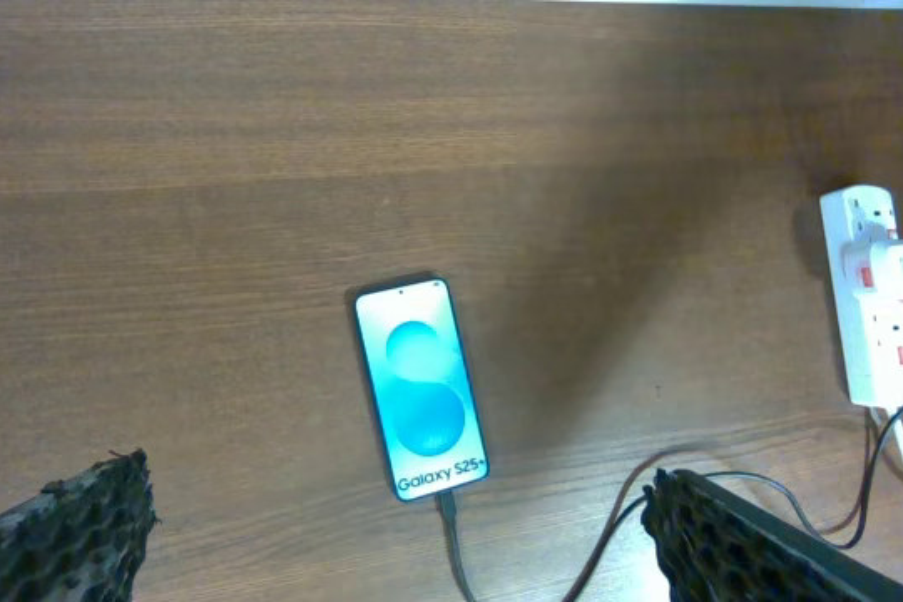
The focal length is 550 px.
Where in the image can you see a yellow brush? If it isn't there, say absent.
absent
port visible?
Yes.
